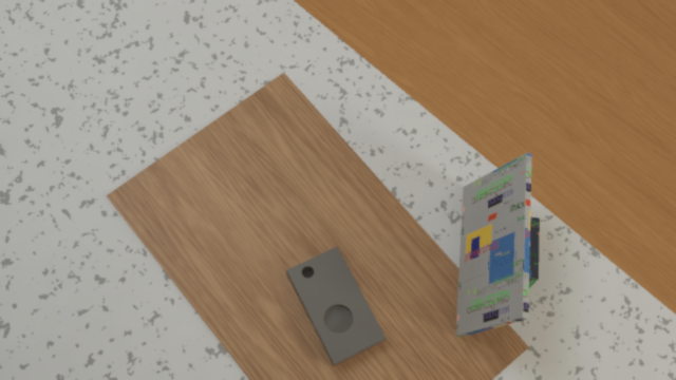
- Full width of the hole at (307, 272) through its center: 1.3 centimetres
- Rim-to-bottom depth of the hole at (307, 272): 1.3 centimetres
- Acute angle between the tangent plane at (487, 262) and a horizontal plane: 67°
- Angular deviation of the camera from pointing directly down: 21°
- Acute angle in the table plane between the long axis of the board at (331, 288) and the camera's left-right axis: 63°
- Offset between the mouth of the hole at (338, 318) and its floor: 0.7 centimetres
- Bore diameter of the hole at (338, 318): 3.0 centimetres
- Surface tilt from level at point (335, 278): 0°
